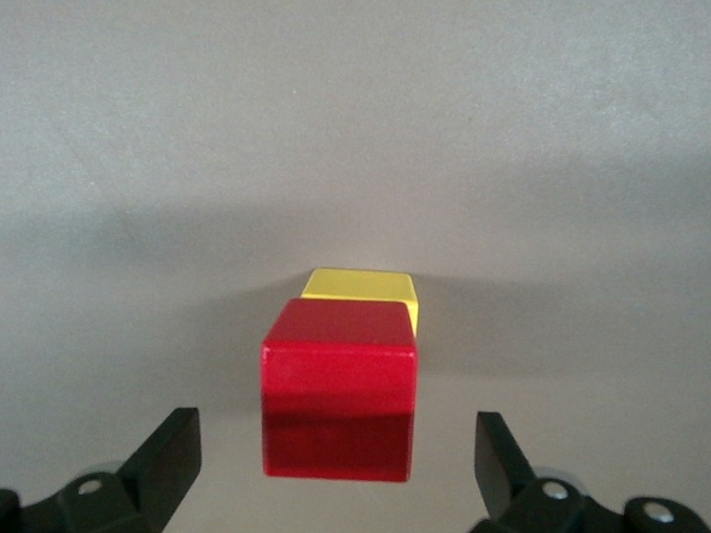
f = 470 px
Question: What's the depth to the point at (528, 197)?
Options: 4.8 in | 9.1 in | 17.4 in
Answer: 9.1 in

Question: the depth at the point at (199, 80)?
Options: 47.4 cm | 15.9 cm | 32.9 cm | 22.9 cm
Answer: 22.9 cm

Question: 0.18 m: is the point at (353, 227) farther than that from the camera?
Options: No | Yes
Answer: Yes

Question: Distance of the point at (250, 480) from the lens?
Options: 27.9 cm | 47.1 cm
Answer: 27.9 cm

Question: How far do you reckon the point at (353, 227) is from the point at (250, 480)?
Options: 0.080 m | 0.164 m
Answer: 0.164 m

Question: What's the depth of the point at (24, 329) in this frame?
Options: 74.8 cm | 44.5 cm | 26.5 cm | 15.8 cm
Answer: 26.5 cm

